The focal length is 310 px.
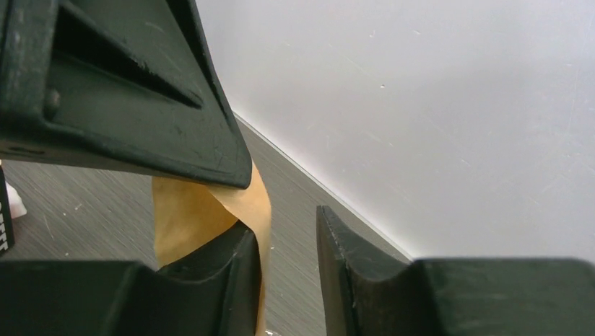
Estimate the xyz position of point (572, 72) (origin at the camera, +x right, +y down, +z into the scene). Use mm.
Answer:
(393, -137, 446)

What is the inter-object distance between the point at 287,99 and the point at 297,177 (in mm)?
163

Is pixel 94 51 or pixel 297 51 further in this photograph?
pixel 297 51

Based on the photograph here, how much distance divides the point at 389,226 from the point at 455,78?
31.6 centimetres

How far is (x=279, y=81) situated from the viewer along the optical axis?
64.9 centimetres

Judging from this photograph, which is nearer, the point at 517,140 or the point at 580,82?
the point at 580,82

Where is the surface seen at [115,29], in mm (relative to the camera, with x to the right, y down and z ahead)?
(-41, -31, 70)

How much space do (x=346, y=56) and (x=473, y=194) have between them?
34.1 cm

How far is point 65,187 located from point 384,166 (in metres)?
0.524

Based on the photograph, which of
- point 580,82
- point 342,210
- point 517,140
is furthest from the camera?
point 342,210

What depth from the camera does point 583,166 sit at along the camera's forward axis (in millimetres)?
482

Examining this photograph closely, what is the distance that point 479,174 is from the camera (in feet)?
1.804

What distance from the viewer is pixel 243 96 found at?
69.9 centimetres

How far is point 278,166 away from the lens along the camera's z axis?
64.2 centimetres

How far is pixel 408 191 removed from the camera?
61.8cm

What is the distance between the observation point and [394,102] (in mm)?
566

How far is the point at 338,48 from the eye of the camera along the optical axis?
1.882ft

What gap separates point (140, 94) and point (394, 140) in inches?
22.17

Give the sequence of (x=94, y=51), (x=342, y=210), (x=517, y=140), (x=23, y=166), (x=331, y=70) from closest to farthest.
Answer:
(x=94, y=51), (x=23, y=166), (x=517, y=140), (x=331, y=70), (x=342, y=210)

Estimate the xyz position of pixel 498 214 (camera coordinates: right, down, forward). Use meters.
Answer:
(0.364, 0.084, 0.561)

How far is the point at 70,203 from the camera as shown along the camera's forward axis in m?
0.391

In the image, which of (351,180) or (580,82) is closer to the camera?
(580,82)

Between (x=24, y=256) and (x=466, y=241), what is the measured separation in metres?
0.684
